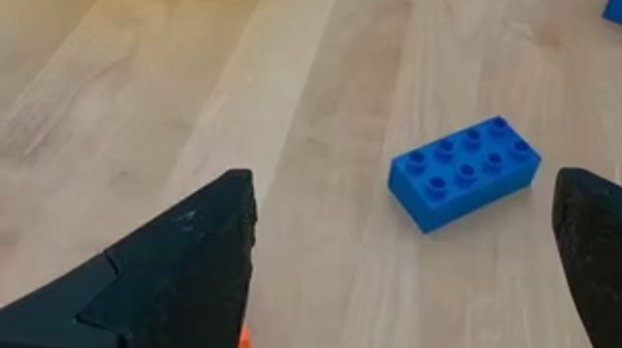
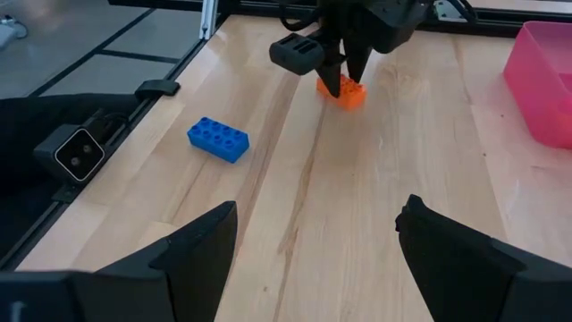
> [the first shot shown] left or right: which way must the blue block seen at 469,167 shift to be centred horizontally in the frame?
left
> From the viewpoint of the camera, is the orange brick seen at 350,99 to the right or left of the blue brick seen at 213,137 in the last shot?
right
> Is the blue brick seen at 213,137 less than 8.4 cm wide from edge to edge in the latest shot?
yep
